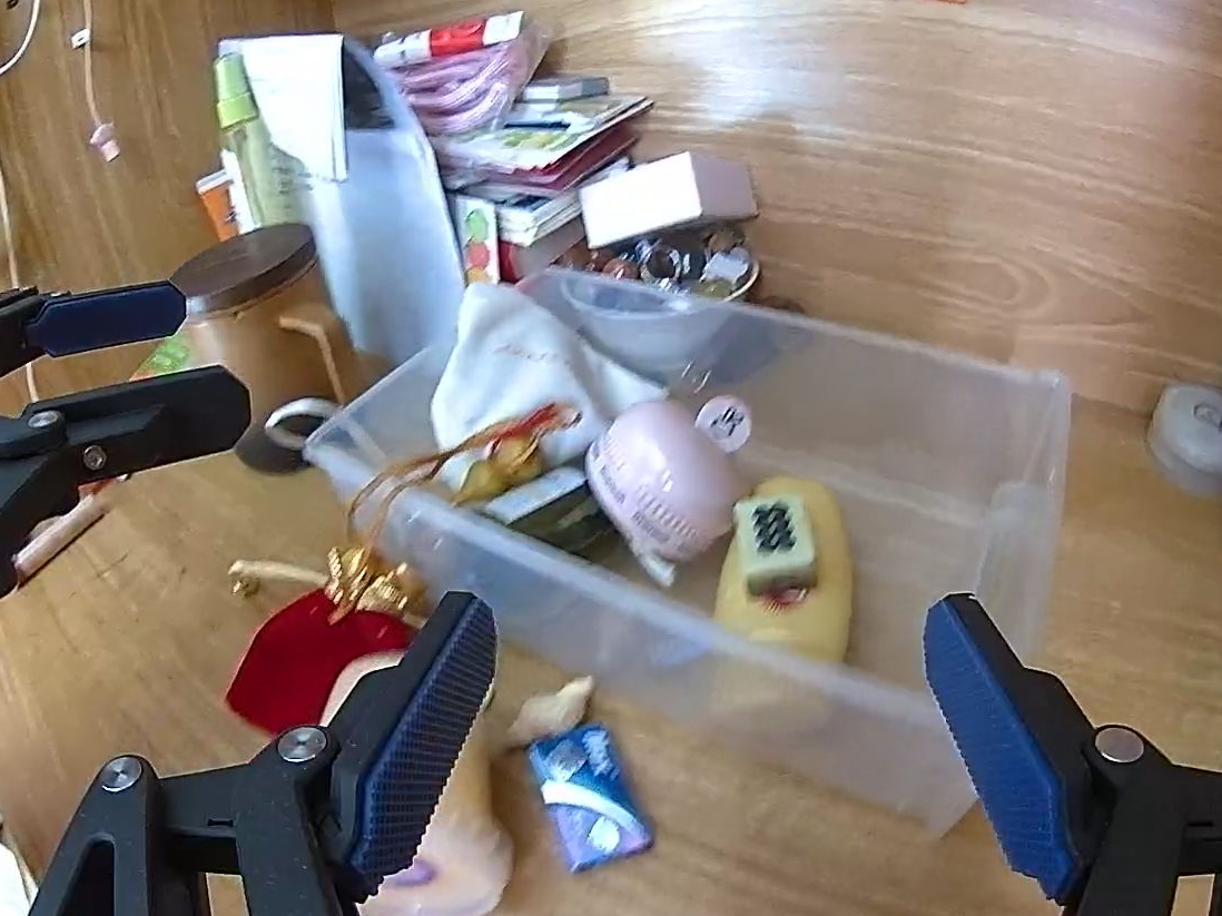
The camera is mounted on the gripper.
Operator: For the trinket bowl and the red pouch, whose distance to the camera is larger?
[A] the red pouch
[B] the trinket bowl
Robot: B
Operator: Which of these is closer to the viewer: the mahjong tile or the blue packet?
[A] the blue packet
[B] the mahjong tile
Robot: A
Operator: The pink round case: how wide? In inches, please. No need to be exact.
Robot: 2 inches
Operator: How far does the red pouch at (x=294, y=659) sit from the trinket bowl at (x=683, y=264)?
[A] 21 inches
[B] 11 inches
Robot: B
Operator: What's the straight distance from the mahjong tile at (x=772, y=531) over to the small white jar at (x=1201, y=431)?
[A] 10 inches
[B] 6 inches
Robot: A
